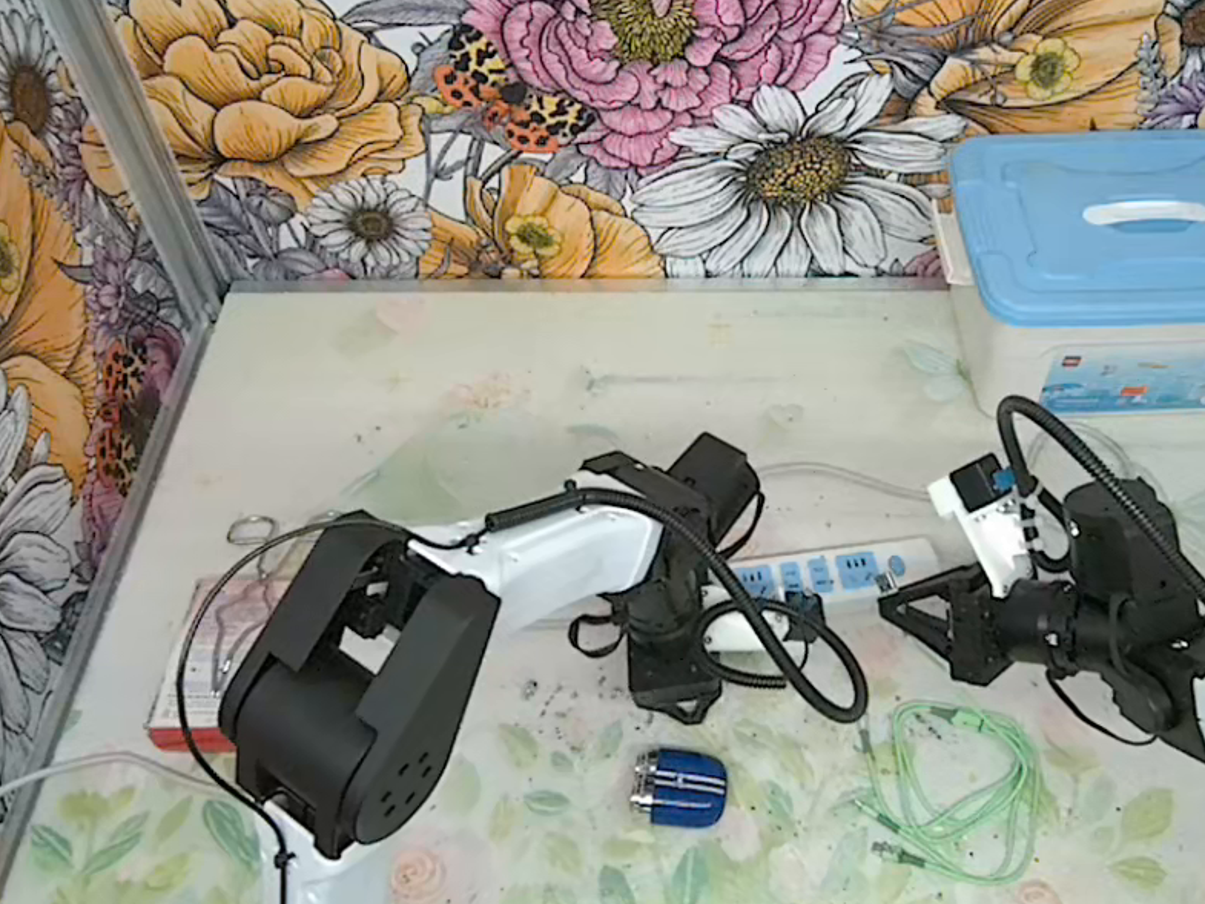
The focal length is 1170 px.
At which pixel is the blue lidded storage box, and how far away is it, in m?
(1089, 272), 1.016 m
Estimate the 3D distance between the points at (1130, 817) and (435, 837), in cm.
52.5
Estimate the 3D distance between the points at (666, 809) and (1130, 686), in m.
0.359
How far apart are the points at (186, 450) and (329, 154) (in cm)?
31.9
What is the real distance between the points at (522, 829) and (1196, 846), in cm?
50.4
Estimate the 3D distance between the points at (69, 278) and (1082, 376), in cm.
90.6
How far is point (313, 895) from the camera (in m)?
0.564
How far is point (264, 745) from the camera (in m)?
0.531
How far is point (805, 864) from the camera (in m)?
0.860
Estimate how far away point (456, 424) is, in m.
1.125
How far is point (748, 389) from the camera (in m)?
1.146
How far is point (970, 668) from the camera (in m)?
0.780
